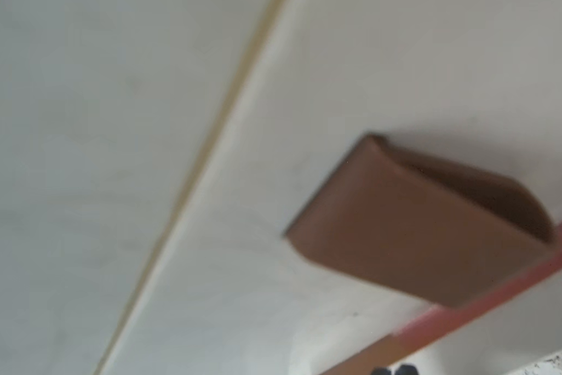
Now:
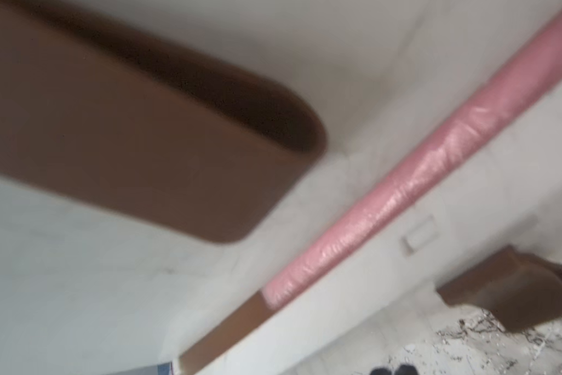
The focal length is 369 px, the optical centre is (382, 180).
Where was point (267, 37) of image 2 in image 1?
[523, 154]
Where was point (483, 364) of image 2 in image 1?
out of view
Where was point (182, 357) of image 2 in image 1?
out of view
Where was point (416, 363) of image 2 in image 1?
out of view
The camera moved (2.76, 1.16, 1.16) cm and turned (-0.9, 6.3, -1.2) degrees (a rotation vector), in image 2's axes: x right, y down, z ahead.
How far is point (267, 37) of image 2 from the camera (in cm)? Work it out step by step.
In image 1: (523, 154)
Lens distortion: small, but non-square pixels can throw off triangulation
Depth ≈ 4.3 cm
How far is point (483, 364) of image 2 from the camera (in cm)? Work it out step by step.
In image 1: out of view, so can't triangulate
Depth ≈ 21.4 cm
